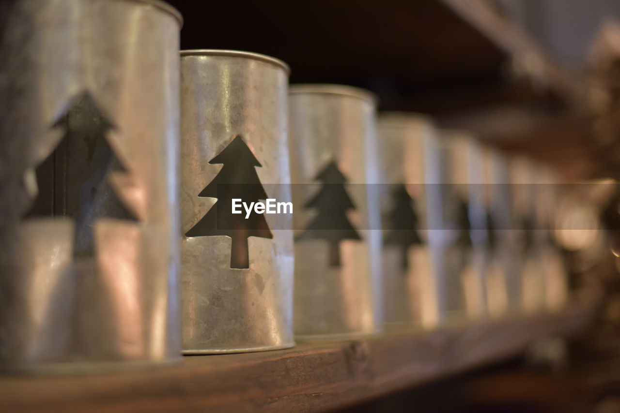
If I drew a straight line from the can rim near x=236, y=55 to pixel x=115, y=266, how long would it be? Answer: 13.6 centimeters
Please report how much more distance separates the camera from pixel x=348, y=281 than from the can rim near x=236, y=55. Answer: 8.3 centimeters
What's farther from the viewpoint: the galvanized metal can near x=221, y=176 or pixel x=115, y=266? Answer: The galvanized metal can near x=221, y=176
checking depth order, pixel x=140, y=250 or pixel x=254, y=343 nearer the camera? Answer: Pixel x=140, y=250
